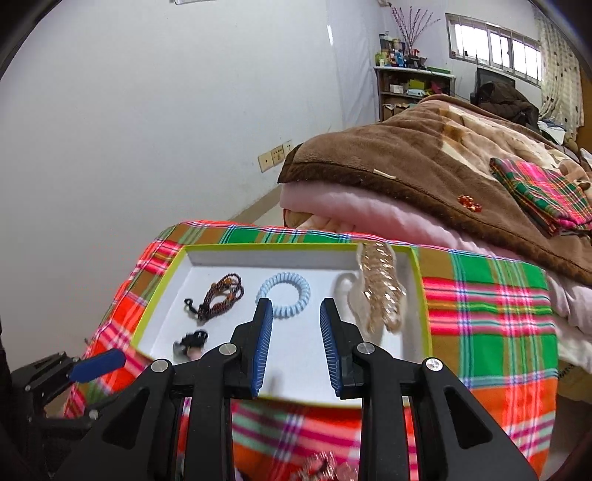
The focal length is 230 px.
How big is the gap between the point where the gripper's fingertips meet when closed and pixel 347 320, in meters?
0.09

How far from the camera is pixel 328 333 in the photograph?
0.315ft

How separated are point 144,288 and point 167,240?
99 mm

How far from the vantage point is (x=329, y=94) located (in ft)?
4.05

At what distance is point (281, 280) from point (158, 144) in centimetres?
77.7

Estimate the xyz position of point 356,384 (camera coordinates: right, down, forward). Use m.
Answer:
(0.021, 0.045, 0.064)

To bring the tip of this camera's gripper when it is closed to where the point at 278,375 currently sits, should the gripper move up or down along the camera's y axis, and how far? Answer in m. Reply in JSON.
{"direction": "down", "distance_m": 0.073}

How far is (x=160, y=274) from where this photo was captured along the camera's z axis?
0.29 m

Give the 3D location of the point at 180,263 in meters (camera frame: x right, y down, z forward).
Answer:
(-0.148, 0.020, 0.271)

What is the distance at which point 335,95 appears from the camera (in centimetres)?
128.3

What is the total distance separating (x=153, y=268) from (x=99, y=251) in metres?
0.62

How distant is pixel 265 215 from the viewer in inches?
48.23

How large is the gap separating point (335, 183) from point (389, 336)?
27.7 centimetres

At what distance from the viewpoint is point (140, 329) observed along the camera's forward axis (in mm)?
195

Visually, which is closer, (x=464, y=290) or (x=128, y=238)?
(x=464, y=290)

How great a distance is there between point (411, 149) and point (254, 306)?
421 millimetres

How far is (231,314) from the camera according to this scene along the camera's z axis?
228 mm

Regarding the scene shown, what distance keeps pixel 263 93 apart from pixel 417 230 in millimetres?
993

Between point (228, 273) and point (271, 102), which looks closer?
point (228, 273)

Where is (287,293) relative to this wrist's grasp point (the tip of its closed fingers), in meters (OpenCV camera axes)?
(-0.008, 0.011, 0.105)

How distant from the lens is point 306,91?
1.09 metres

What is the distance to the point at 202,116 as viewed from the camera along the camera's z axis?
756 mm

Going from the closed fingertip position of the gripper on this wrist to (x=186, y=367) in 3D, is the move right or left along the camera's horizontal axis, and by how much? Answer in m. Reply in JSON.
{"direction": "left", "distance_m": 0.041}

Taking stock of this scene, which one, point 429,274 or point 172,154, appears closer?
point 429,274

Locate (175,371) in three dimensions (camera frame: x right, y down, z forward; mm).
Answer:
(-44, 45, 66)

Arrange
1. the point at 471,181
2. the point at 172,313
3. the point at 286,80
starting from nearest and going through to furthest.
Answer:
the point at 172,313 → the point at 471,181 → the point at 286,80

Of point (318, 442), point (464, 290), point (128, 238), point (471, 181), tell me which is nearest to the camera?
point (318, 442)
